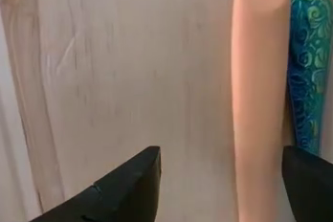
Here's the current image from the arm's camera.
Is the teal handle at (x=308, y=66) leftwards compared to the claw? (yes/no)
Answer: no
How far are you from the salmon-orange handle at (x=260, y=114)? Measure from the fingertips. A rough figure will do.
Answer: 0.02 m
